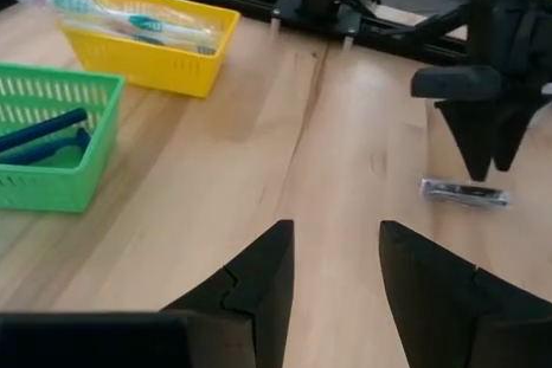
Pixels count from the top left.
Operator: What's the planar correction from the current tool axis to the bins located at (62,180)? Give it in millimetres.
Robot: 165 left, 31 down
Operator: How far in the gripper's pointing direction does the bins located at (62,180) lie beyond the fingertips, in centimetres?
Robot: 13
